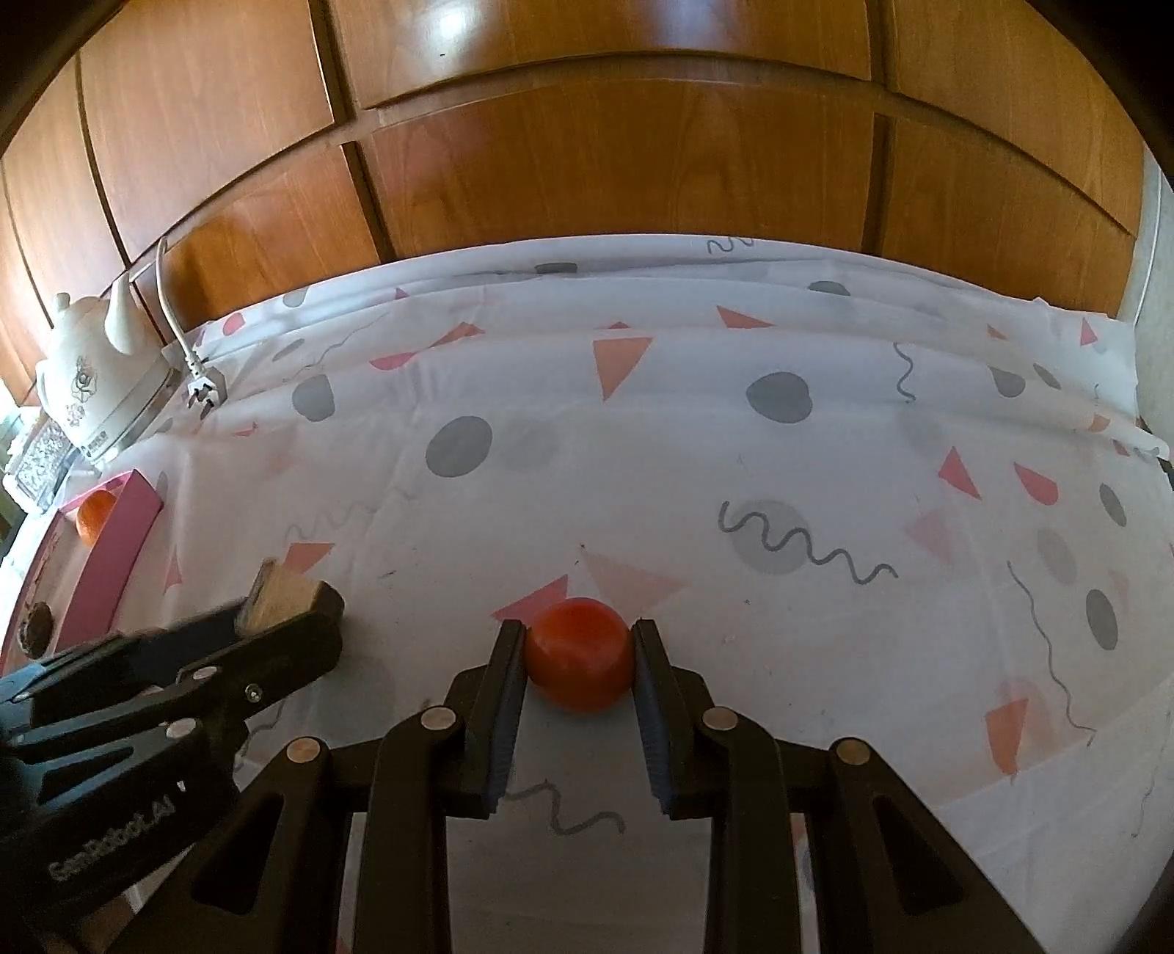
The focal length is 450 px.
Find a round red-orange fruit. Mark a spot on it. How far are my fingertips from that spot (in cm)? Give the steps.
Where the fingertips would meet: pixel (579, 636), depth: about 12.9 cm
Round red-orange fruit: pixel (580, 661), depth: about 10.5 cm
Forward = object depth - fingertip depth = 10.5 - 12.9 = -2.4 cm
Right of the fingertips: about 0.0 cm
Down from the fingertips: about 0.0 cm
Distance = sqrt(forward^2 + right^2 + down^2) = sqrt((-2.4)^2 + 0.0^2 + 0.0^2) = 2.4 cm
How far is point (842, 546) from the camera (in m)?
0.14
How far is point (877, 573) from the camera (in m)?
0.13
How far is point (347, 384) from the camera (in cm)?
20.5
